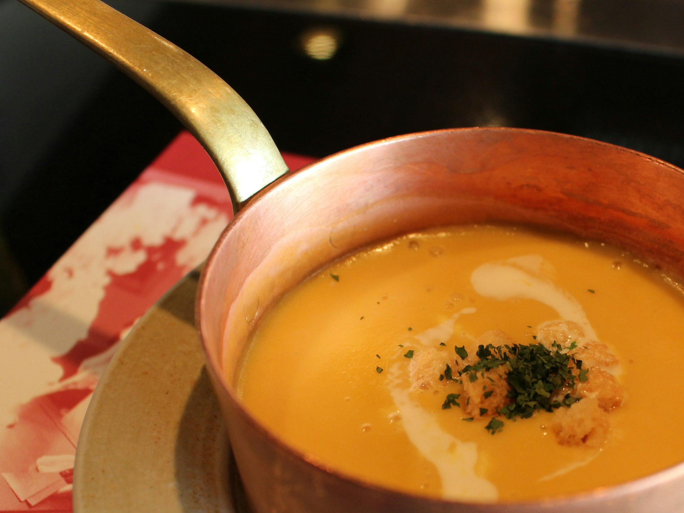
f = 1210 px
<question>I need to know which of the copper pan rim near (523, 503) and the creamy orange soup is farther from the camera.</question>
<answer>the creamy orange soup</answer>
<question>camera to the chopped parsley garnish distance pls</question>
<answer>269 mm</answer>
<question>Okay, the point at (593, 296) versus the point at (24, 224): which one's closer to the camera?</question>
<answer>the point at (593, 296)</answer>
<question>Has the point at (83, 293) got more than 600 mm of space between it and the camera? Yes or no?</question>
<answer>no</answer>
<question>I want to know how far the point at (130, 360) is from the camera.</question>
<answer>274 mm</answer>
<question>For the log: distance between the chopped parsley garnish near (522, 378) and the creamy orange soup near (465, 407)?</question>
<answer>14 mm</answer>
